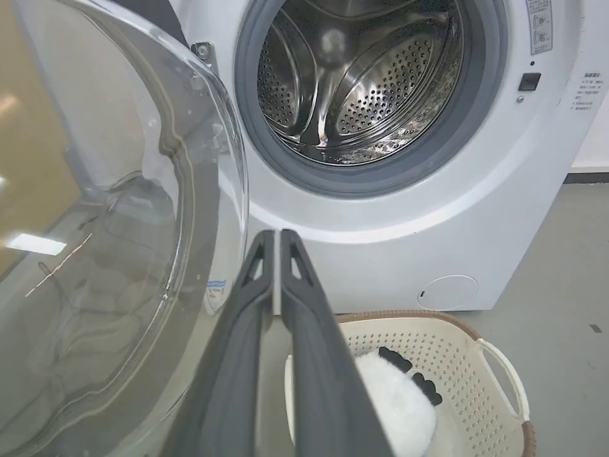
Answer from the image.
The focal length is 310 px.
Q1. What distance separates pixel [495, 247] from the camera?
A1. About 562 mm.

Q2. Between pixel [523, 307] and pixel [360, 236], how far is it?
A2. About 461 mm.

Q3. Give me the range from the camera to pixel [340, 110].
A3. 803 mm, roughly.

Q4. What is the distance between the camera and pixel [523, 307]?
A4. 718 mm from the camera.

Q5. Tell me the distance between the camera and pixel [384, 383].
A5. 462 mm.

Q6. Is pixel [498, 89] nearer than 200 mm to the camera or not? Yes or no?
A6. no

